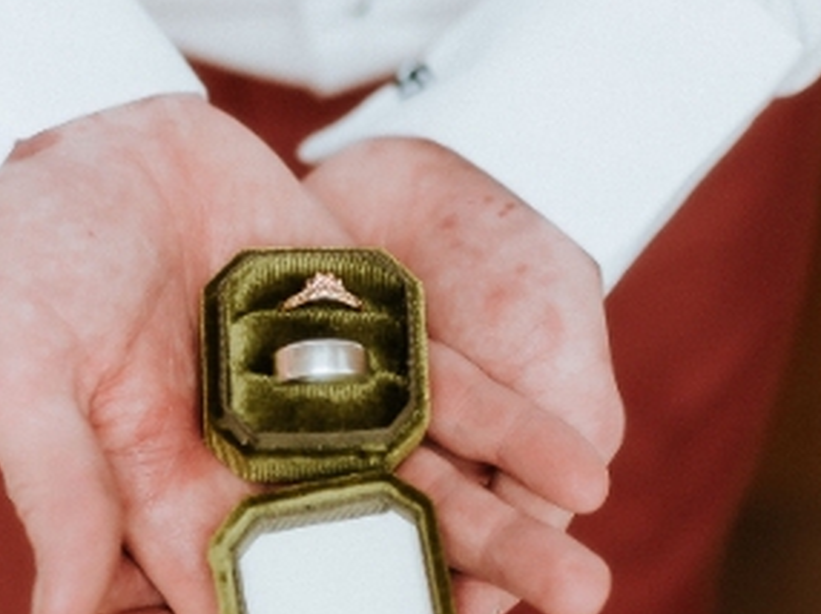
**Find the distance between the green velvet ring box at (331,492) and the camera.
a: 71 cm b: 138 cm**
a: 71 cm

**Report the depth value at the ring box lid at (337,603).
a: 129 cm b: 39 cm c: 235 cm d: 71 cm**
d: 71 cm

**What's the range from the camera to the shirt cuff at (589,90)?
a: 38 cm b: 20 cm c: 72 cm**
c: 72 cm

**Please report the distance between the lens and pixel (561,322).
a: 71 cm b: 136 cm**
a: 71 cm

